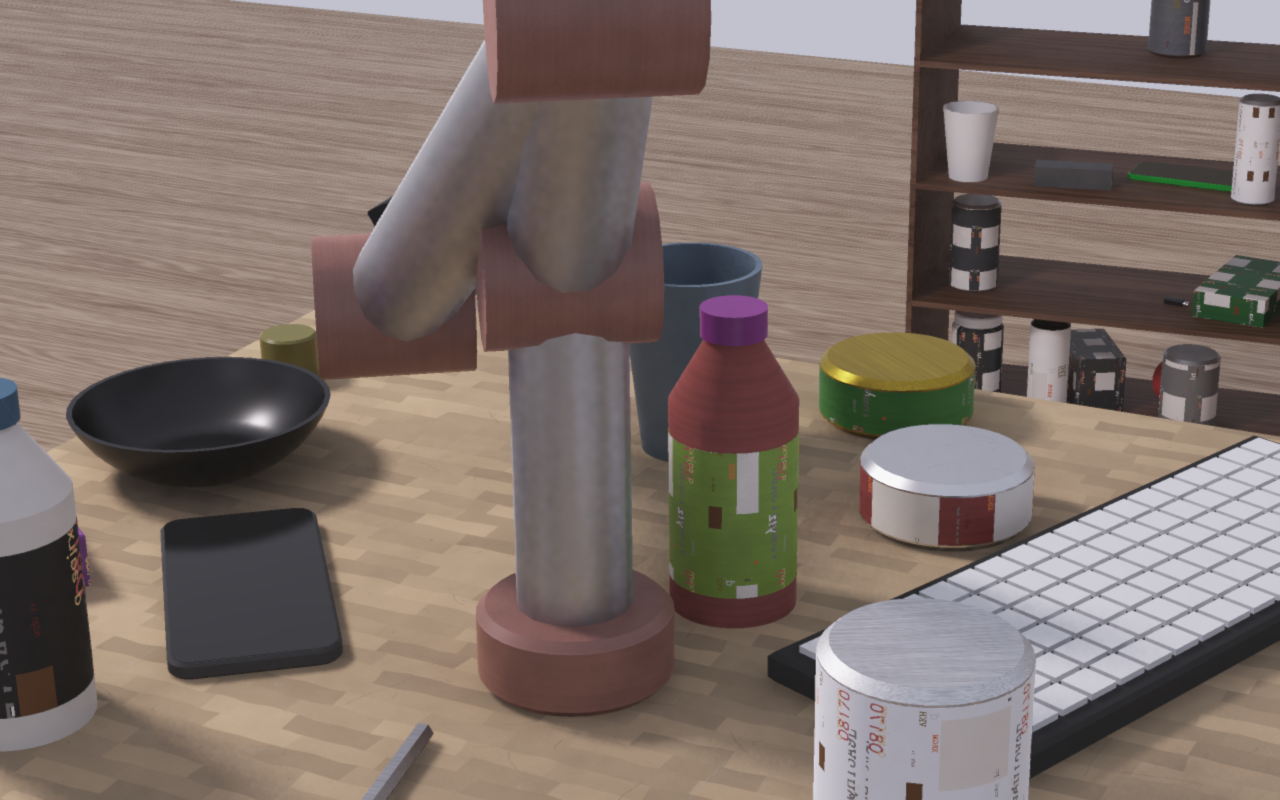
Question: depth of the can at (895, 383)
Answer: 1207 mm

Question: Identify whichever of the spot at (958, 401) and the spot at (796, 564) lies farther from the camera.
Answer: the spot at (958, 401)

Question: Q: distance between the bowl at (199, 418) and the phone at (247, 594)?
Answer: 225 mm

Question: Is the camera closer to the cylinder at (291, 345) than to the phone at (247, 594)? Write 1 for yes and 0 for no.
Answer: 0

